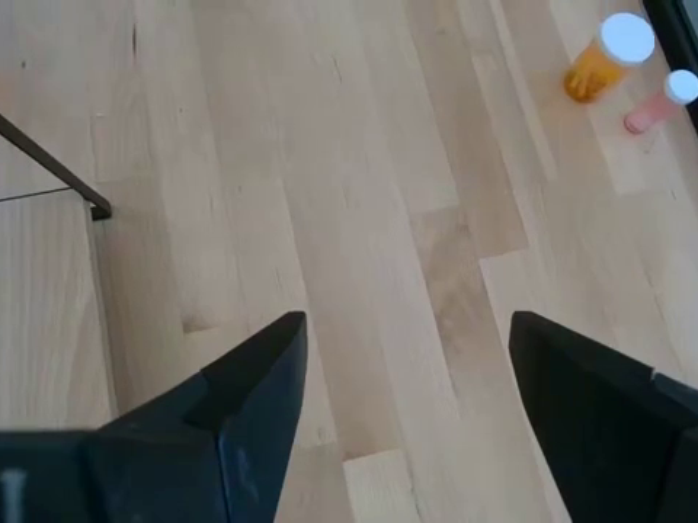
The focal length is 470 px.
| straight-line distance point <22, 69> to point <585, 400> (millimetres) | 471 |
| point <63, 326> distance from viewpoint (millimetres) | 302 |
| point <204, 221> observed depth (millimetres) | 371 |
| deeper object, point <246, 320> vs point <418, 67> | point <418, 67> |
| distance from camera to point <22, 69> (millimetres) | 387 |
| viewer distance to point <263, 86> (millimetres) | 401 |
